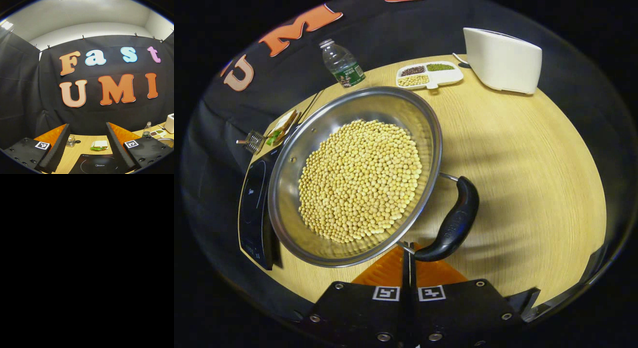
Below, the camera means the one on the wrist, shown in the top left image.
Q: Is it the point at x=48, y=88 or the point at x=124, y=139 that's farther from the camera?
A: The point at x=48, y=88
Q: How much distance separates the camera from the point at x=84, y=100?
A: 26.7 inches
Q: How far from the camera would you say the point at x=87, y=65 is?
A: 27.8 inches
Q: How much distance separates the camera from the point at x=113, y=143?
A: 2.9 inches
Q: Let me know the depth of the point at x=119, y=64.
A: 24.9 inches
Q: Estimate how far from the lens the point at x=46, y=119 is.
A: 28.2 inches
